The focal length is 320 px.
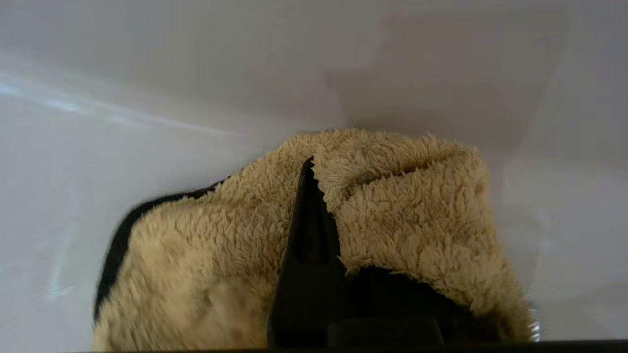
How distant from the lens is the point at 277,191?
0.115 m
